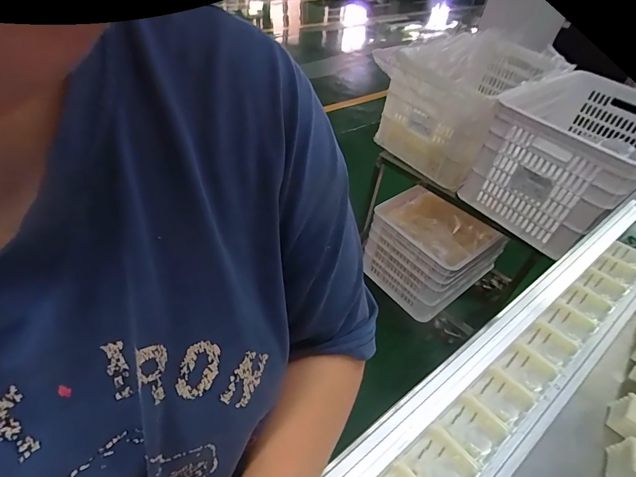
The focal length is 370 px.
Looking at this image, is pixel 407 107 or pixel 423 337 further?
pixel 423 337

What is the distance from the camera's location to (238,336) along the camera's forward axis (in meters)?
0.209

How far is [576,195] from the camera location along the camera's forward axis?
3.306 ft

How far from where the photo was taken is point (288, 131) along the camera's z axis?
202 mm

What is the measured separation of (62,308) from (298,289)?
4.98 inches

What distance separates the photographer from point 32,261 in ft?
0.519

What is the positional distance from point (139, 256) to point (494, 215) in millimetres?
1142

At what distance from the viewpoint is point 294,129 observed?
20.4cm

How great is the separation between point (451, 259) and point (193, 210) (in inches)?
46.53

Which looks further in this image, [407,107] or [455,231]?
[455,231]

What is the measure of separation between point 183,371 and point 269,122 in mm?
142

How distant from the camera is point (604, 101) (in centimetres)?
134.3

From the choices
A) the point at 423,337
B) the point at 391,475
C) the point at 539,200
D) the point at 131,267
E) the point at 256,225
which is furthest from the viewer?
the point at 423,337

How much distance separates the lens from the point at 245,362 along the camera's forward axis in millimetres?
214

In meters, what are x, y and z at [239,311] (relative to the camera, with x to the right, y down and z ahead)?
(-0.045, 0.041, 0.209)

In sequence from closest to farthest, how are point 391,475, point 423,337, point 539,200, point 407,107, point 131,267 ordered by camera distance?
point 131,267 < point 391,475 < point 539,200 < point 407,107 < point 423,337

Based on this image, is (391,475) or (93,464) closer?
(93,464)

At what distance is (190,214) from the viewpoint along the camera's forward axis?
0.597ft

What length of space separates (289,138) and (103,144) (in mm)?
90

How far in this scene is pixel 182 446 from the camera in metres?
0.206

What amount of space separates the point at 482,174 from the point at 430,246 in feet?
1.009

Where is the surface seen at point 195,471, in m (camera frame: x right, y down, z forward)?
(-0.077, 0.146, 0.229)

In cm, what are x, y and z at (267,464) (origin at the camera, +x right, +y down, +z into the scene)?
(-3.8, 16.9, 27.4)
